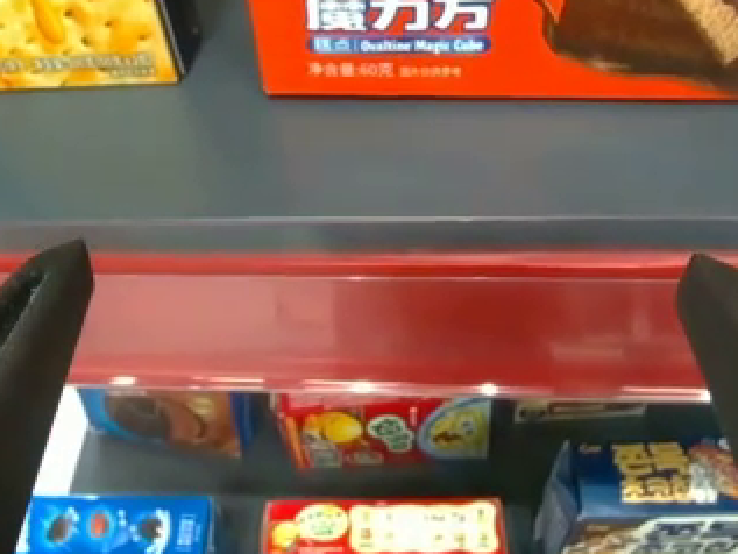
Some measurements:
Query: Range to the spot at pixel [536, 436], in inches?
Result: Maybe 22.6 inches.
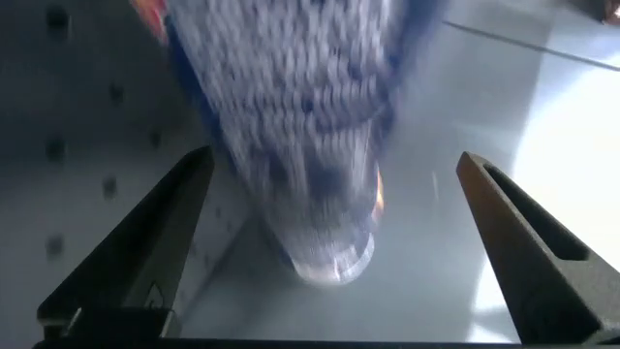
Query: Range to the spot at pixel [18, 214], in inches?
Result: Maybe 3.5 inches.
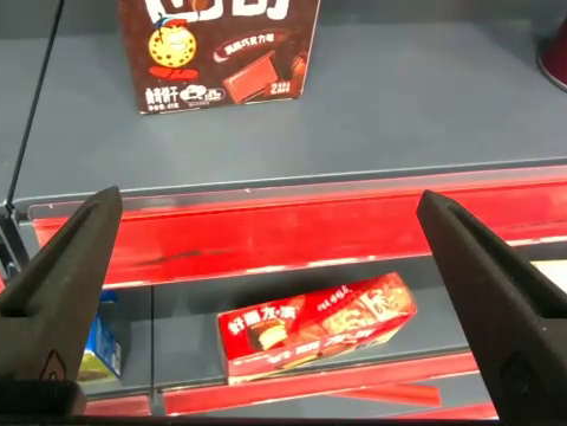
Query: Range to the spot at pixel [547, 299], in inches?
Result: Maybe 3.3 inches.
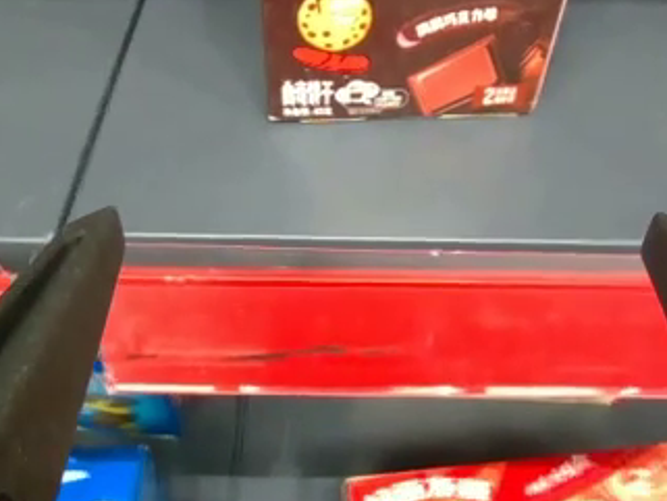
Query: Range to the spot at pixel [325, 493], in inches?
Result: Maybe 22.7 inches.
